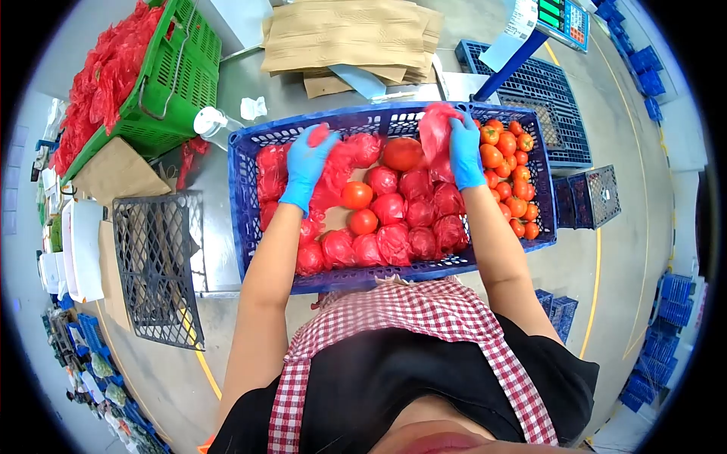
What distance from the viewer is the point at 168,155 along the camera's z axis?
0.58m

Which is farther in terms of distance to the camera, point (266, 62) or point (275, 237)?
point (266, 62)

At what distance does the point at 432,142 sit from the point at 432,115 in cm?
5.0

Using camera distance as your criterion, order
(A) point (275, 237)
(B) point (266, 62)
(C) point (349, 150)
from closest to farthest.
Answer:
(A) point (275, 237) → (C) point (349, 150) → (B) point (266, 62)

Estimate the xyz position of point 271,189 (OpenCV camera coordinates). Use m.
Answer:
(-0.199, -0.082, 0.504)

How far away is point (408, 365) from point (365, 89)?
614 millimetres

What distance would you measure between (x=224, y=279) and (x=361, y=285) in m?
0.47

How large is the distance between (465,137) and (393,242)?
259 mm

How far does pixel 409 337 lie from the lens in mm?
198

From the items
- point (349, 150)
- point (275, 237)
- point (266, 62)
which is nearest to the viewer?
point (275, 237)

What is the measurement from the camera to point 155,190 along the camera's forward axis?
18.97 inches

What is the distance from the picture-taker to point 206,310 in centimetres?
143.4

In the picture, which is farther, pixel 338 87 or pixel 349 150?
pixel 338 87

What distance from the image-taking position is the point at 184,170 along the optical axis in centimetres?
58.2

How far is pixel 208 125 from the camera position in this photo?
396 millimetres

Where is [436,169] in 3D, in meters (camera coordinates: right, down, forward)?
(0.172, -0.121, 0.486)

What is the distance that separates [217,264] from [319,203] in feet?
1.41

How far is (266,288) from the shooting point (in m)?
0.31

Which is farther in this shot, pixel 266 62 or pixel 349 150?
pixel 266 62

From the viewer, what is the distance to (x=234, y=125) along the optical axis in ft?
1.59

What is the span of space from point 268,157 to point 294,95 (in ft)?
0.98

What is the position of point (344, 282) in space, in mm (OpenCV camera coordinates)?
(-26, 106, 417)

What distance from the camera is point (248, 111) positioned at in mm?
558
